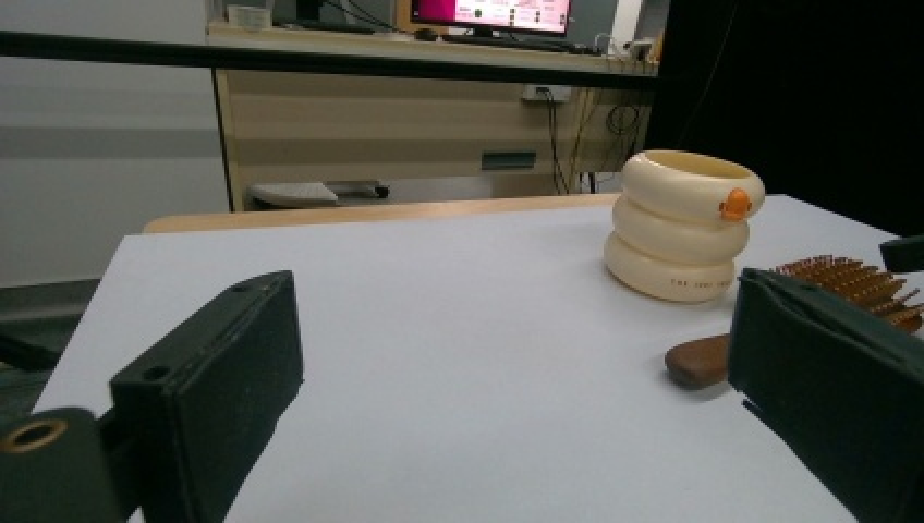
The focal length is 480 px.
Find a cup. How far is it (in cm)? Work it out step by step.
Pixel: (681, 225)
Edge pixels: (612, 209), (745, 242)
Span in pixels = sqrt((745 - 612)^2 + (242 - 209)^2) = 137 px
Real span ≈ 9.8 cm
Depth = focal length * real span / span in pixels = 480 * 9.8 / 137 = 34.3 cm
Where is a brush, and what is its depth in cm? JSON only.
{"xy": [840, 275], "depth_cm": 33.0}
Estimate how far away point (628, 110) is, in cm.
174.6
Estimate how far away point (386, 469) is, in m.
0.208
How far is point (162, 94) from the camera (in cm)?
116.3
